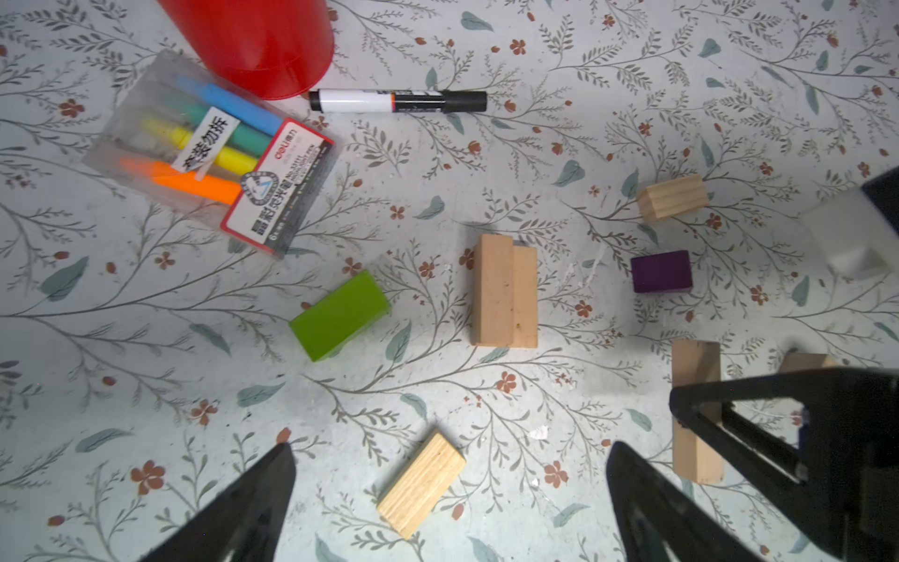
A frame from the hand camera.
move to the grooved block at pixel [420, 484] in tool frame: 1.8 cm to the left, 12.4 cm down, 7.4 cm forward
move to the highlighter packet in tool frame: 16.7 cm to the left, 6.2 cm up, 17.7 cm forward
move to the black-and-white marker in tool frame: 4.0 cm to the left, 9.5 cm up, 23.0 cm forward
nearer jaws the lime-green block at pixel [341, 315] vs the purple block at pixel [661, 272]: the lime-green block
